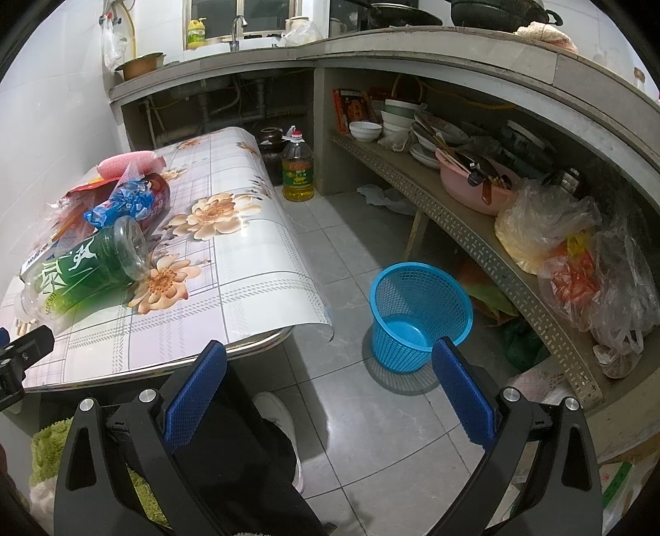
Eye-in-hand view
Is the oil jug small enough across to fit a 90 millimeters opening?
no
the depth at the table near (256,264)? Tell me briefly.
Close to 244 millimeters.
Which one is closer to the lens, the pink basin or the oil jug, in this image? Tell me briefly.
Looks like the pink basin.
